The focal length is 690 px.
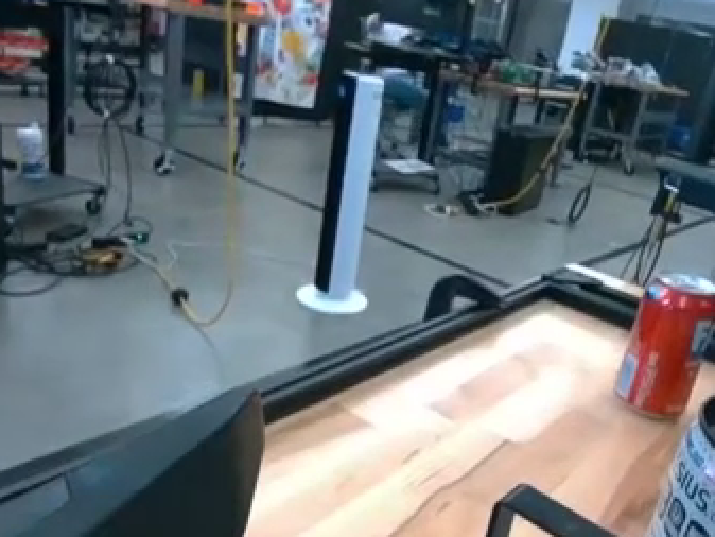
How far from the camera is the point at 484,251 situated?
3.44m

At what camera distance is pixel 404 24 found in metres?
4.44

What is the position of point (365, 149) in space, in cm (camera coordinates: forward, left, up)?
(245.0, -3.8, 41.5)

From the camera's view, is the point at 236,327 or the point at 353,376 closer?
the point at 353,376

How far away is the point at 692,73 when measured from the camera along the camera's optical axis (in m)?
4.47

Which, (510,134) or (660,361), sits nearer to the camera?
(660,361)

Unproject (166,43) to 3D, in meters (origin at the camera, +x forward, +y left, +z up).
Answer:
(3.740, 0.969, 1.158)

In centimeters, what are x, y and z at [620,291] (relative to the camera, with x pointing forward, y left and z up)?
(83.1, -33.1, -2.9)

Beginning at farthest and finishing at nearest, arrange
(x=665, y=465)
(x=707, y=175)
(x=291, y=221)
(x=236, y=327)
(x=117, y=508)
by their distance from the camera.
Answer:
(x=291, y=221) > (x=236, y=327) > (x=707, y=175) > (x=665, y=465) > (x=117, y=508)

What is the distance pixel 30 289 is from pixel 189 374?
0.76 m

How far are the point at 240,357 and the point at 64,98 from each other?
70.02 inches

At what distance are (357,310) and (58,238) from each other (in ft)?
3.87

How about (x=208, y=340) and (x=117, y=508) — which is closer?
(x=117, y=508)

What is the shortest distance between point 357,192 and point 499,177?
1.83 meters

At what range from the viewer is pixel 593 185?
4.85 metres

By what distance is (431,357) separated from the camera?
640mm

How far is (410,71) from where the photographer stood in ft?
14.28

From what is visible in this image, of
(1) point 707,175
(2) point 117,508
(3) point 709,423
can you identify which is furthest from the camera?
(1) point 707,175

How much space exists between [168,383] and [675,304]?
165.6 cm

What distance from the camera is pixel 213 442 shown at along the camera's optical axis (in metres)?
0.09

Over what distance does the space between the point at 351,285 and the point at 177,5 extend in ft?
6.17

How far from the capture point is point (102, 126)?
3.95m

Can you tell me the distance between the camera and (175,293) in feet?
8.22
